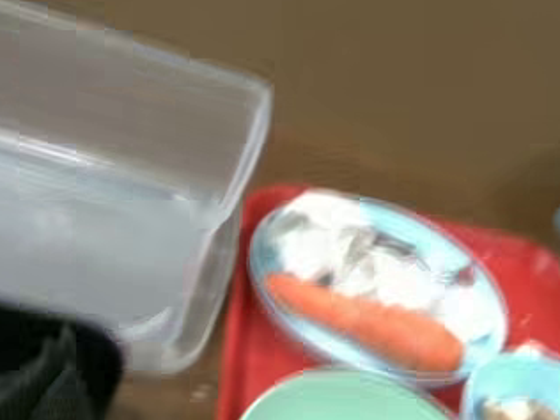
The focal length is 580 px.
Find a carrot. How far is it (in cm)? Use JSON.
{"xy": [360, 316], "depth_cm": 35.1}
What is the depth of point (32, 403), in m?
0.081
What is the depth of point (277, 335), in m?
0.350
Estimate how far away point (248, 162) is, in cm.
32.6
